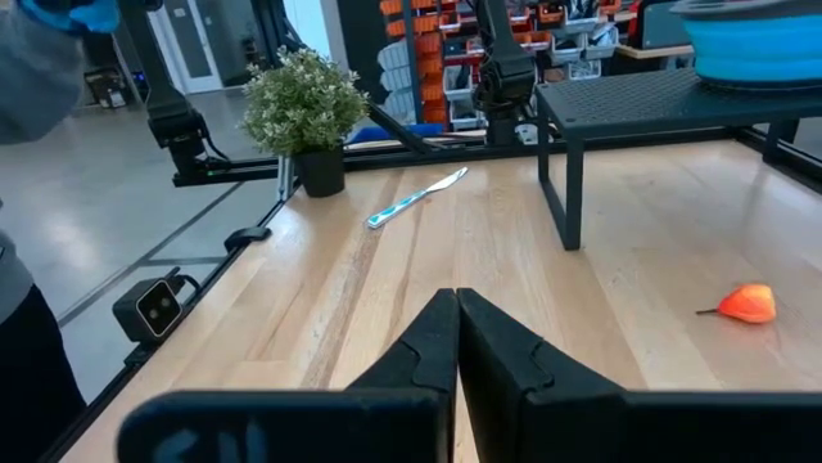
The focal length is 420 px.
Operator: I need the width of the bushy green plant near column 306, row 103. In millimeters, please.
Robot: 167
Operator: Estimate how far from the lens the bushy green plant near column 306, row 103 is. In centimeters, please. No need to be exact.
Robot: 58
